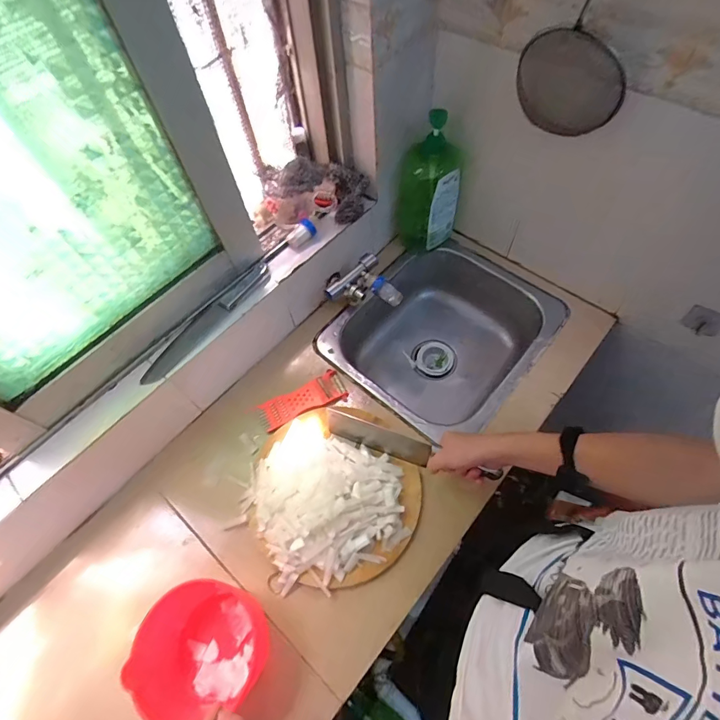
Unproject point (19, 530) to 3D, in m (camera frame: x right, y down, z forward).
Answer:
(-0.585, 0.293, 0.709)

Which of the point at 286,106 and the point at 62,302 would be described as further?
the point at 286,106

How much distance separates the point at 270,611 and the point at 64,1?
0.77m

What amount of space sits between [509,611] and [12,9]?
0.77 m

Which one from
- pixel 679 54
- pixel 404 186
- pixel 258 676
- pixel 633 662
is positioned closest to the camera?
pixel 633 662

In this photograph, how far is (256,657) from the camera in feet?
1.94

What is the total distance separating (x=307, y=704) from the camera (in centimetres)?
56.9

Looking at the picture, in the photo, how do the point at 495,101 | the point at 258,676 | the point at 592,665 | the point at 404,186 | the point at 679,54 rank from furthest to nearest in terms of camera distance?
the point at 404,186 > the point at 495,101 > the point at 258,676 > the point at 679,54 > the point at 592,665

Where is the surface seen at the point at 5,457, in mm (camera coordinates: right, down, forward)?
(-526, 145, 613)

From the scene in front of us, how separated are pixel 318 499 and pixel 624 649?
0.43 m

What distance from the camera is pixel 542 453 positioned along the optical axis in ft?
1.74

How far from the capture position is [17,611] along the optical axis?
65.6cm

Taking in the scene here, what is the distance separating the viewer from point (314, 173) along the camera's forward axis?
2.397 feet

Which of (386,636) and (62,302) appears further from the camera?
(386,636)

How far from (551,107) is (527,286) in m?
0.36

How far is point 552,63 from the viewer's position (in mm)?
540

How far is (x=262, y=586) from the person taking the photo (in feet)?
2.10

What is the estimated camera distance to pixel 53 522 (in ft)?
2.37

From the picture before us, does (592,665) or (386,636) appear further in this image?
(386,636)

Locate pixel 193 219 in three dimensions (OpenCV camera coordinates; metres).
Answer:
(-0.253, -0.213, 0.626)

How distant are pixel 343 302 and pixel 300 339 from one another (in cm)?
11.8

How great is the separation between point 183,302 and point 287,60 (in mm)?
447

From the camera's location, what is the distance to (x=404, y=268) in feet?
3.12
